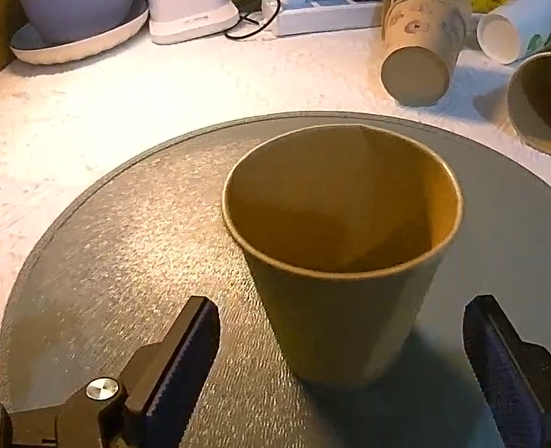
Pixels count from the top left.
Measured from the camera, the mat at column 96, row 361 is 178 millimetres away.
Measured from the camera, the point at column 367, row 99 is 330 millimetres away.
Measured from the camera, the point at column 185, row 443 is 151 millimetres away.
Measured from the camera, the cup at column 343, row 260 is 175 millimetres away.
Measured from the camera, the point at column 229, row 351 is 178 millimetres away.
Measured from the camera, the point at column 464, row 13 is 366 millimetres away.
